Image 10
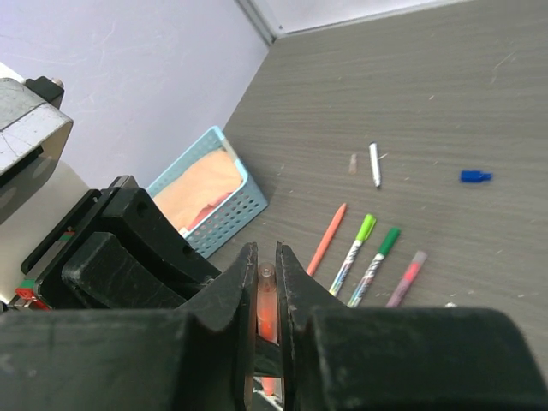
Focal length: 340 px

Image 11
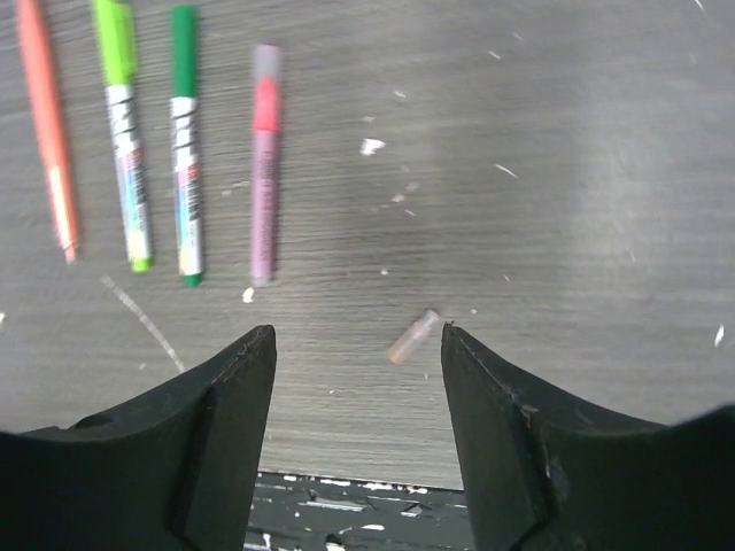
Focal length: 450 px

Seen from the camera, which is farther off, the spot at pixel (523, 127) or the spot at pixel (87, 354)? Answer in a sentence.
The spot at pixel (87, 354) is further away.
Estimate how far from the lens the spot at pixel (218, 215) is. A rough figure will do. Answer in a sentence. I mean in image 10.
That's 564 millimetres.
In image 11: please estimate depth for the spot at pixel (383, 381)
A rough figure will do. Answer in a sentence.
It's about 249 millimetres away.
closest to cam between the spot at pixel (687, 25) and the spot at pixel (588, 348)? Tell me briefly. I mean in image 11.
Going with the spot at pixel (687, 25).
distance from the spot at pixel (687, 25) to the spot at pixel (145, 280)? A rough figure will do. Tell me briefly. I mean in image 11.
Around 294 millimetres, point to point.
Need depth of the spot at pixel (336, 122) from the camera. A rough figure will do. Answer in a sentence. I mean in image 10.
I'd estimate 608 millimetres.
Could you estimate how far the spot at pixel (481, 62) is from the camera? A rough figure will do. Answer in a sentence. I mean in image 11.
It's 200 millimetres away.
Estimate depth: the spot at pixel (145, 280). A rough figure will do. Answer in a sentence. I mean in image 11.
The spot at pixel (145, 280) sits about 269 millimetres away.
